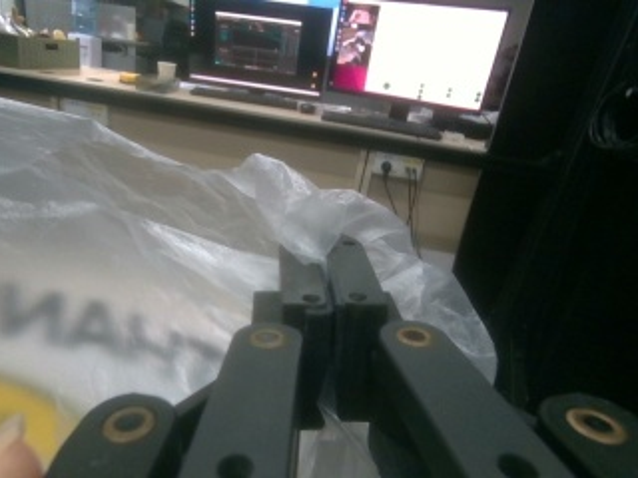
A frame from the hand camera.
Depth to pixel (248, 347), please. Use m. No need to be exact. 0.07
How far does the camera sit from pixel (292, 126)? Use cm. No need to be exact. 140
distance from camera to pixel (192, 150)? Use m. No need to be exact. 1.70
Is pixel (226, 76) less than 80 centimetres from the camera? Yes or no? No.
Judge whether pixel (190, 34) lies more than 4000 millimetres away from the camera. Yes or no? No.
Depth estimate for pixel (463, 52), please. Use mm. 1664
